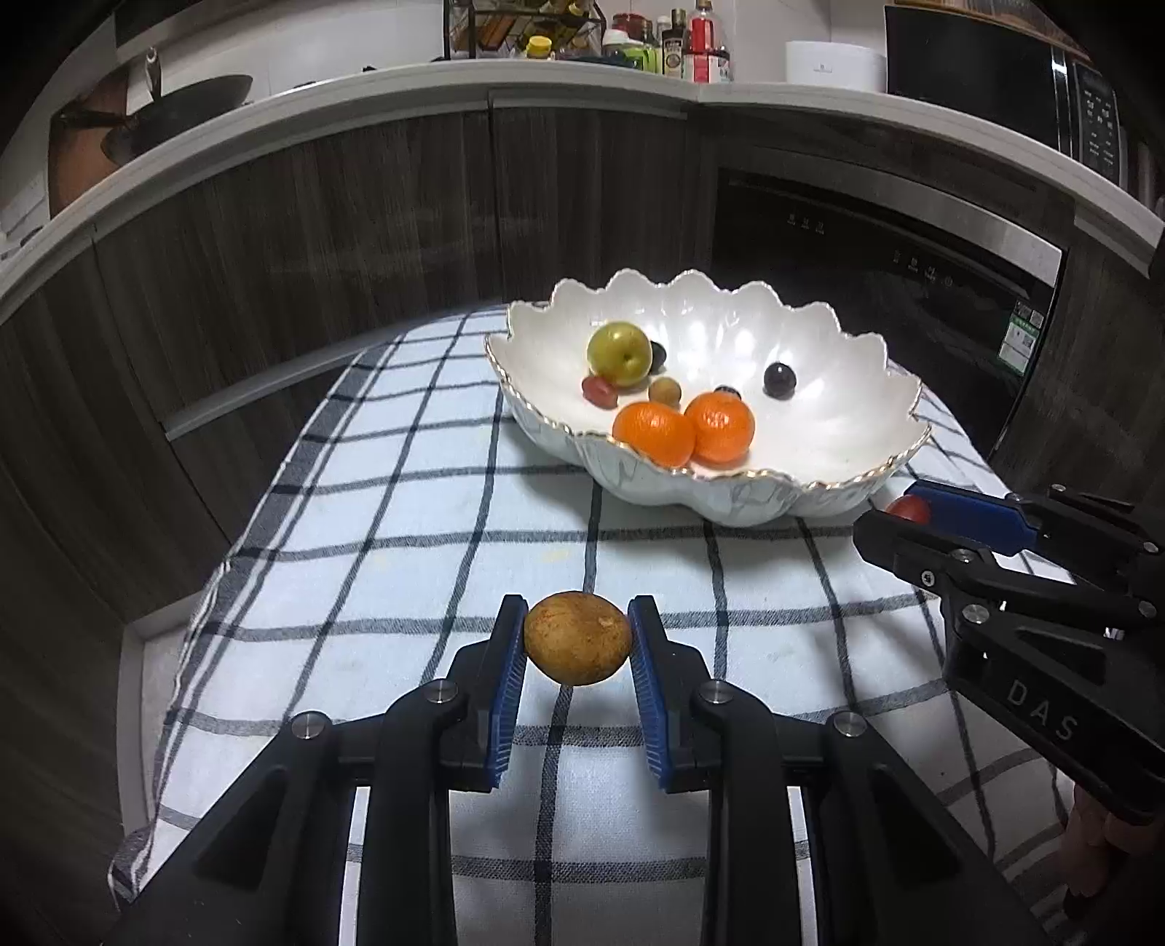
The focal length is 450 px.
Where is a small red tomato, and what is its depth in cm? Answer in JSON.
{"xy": [908, 507], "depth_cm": 12.9}
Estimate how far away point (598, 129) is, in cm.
52.6
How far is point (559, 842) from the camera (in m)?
0.12
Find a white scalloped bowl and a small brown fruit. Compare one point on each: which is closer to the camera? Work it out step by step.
White scalloped bowl: pixel (823, 448), depth ≈ 27.1 cm
Small brown fruit: pixel (576, 635), depth ≈ 10.2 cm
Comparison: 10.2 < 27.1
Closer: small brown fruit
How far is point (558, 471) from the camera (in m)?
0.27
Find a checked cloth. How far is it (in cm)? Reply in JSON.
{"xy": [410, 503], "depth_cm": 24.8}
